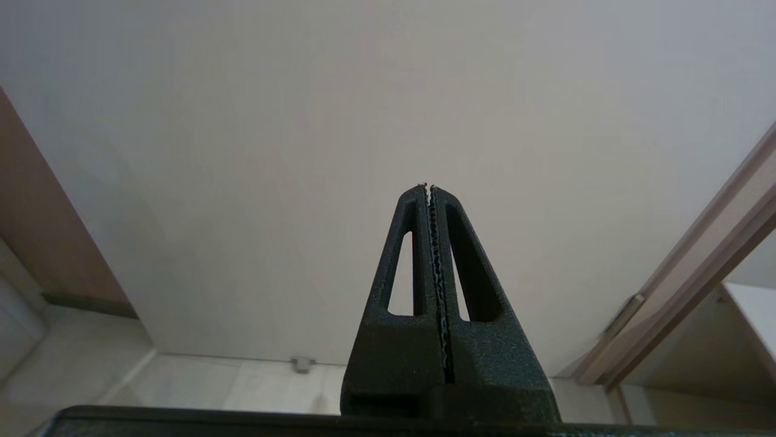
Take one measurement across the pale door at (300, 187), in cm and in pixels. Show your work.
Real span ≈ 92.4 cm
Edge pixels: (63, 187), (719, 187)
Apparent span = 719 - 63 = 656 px
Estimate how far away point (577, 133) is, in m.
0.469
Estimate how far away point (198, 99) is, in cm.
47.4
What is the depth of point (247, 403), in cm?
82.1
